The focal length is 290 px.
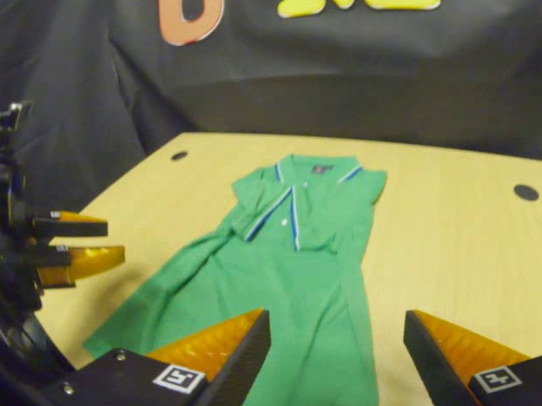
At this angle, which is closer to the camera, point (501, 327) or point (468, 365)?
point (468, 365)

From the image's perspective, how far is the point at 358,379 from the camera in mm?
214

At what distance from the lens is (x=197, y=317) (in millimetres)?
321

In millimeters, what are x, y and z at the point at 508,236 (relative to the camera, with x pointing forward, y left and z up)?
(291, -339, -61)

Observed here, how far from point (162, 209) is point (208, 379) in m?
0.51

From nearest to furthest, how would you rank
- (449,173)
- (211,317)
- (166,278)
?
(211,317) < (166,278) < (449,173)

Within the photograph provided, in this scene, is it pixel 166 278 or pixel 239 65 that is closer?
pixel 166 278

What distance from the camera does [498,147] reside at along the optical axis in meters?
0.45

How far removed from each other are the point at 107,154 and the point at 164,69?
0.37 meters

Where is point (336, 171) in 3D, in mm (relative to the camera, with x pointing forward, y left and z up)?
(517, -125, 69)

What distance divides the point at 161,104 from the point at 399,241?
89.2 centimetres

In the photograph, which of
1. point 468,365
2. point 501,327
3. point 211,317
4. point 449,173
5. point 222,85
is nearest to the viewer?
point 468,365

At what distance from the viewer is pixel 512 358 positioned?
5.9 cm

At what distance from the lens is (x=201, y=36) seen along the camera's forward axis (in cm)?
62.5

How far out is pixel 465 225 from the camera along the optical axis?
335 mm

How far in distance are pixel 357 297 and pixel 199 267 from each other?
0.23 meters

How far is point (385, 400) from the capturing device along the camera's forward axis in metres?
0.19

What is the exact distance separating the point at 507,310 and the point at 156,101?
1.09 meters

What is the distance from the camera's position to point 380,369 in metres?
0.22

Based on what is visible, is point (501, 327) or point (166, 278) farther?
point (166, 278)

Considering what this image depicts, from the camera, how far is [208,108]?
2.550ft

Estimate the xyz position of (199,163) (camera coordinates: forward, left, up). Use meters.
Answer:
(0.682, 0.185, 0.110)

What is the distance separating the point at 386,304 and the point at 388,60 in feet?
1.66
